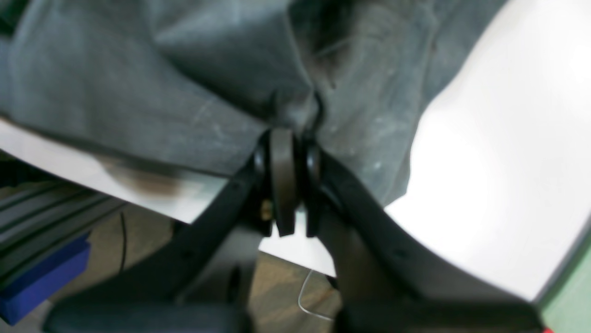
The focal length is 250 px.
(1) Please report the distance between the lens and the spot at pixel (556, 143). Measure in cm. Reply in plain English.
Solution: Its depth is about 14.6 cm.
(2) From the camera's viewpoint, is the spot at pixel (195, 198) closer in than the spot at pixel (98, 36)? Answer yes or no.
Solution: no
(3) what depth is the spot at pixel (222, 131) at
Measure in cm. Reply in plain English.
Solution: About 12.7 cm.
